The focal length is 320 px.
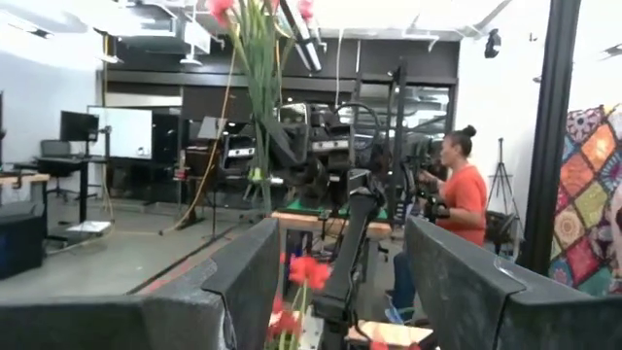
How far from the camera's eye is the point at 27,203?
2965 millimetres

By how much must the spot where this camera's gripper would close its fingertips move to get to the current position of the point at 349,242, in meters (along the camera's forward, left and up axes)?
(0.570, -0.066, -0.120)

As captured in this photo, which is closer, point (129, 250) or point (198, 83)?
point (129, 250)

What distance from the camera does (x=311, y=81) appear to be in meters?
5.189

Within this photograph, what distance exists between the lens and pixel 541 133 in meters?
0.561

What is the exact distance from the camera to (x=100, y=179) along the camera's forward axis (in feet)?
15.715

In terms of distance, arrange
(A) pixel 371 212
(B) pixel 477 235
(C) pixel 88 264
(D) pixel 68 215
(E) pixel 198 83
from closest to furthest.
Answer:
(A) pixel 371 212 → (B) pixel 477 235 → (C) pixel 88 264 → (D) pixel 68 215 → (E) pixel 198 83

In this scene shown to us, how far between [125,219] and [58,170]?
1.299 meters

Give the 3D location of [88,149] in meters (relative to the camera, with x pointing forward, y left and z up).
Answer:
(3.720, 2.688, 0.343)

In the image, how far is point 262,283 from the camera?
8.2 cm

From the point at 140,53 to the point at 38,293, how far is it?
3960mm

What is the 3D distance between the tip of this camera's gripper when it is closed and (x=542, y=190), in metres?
0.607

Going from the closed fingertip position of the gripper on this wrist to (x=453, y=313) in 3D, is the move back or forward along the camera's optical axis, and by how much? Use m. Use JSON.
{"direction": "back", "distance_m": 0.034}

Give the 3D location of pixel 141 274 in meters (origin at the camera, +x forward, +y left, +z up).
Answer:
(2.884, 1.595, -0.892)

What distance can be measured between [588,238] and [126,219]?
538.0 cm

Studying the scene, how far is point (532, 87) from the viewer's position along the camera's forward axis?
4.221 m

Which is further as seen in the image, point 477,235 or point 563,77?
point 477,235

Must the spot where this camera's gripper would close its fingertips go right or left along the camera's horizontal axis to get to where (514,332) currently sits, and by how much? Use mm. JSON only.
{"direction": "right", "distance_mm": 26}

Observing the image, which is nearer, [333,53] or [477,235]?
[477,235]

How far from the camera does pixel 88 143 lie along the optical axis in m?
3.641

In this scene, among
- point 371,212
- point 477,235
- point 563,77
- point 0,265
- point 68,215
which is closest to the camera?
point 563,77

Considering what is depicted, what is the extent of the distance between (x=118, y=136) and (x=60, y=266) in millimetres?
2835

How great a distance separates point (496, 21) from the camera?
14.186 ft

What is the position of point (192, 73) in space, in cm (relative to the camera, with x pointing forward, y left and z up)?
(503.6, 195.0, 168.1)

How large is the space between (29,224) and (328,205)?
3406mm

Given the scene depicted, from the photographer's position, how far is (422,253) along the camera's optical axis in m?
0.091

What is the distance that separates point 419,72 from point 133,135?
4.748 metres
